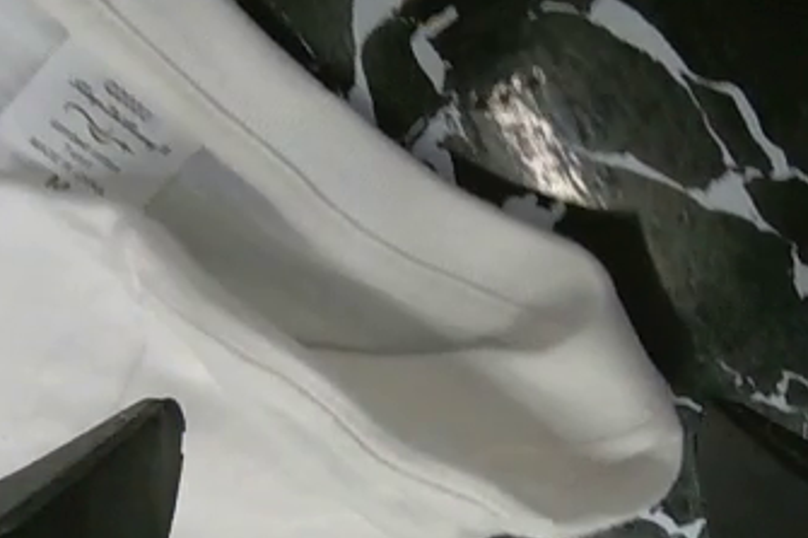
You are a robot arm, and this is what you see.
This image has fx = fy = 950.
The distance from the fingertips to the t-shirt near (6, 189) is 10.1 centimeters.
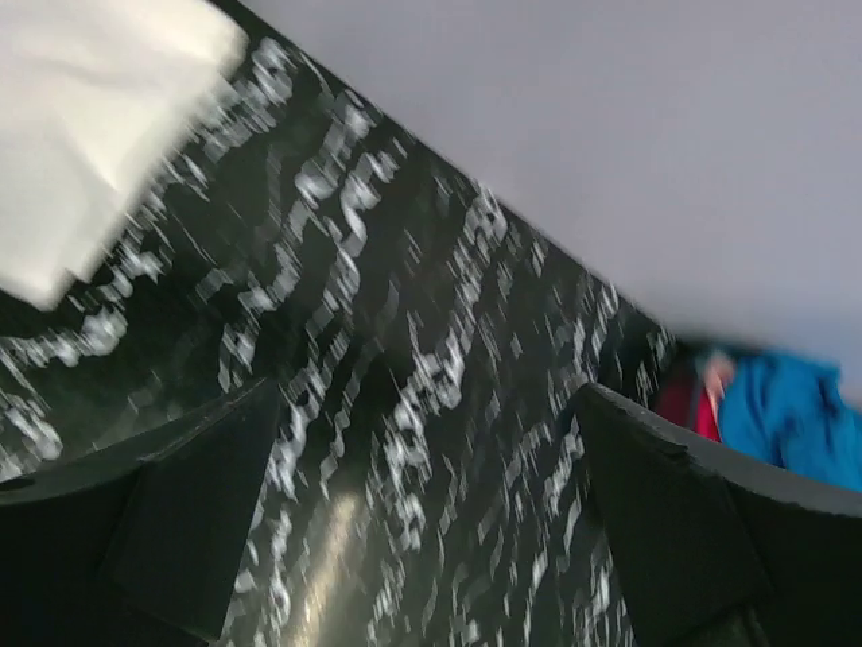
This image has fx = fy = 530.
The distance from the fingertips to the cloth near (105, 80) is 32.9 centimeters.
